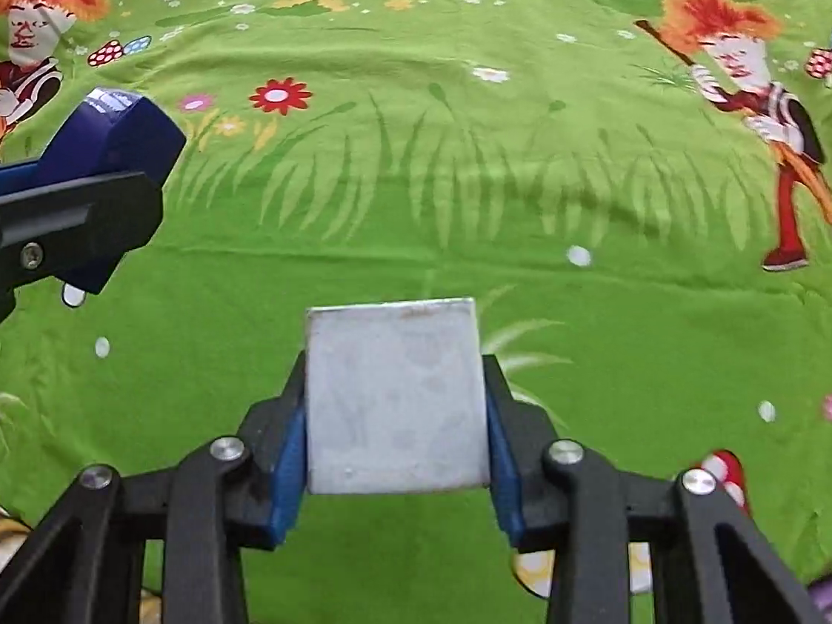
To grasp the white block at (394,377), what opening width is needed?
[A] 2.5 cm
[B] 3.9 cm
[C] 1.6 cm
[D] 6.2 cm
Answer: B
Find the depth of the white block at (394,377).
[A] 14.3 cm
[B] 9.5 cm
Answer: B
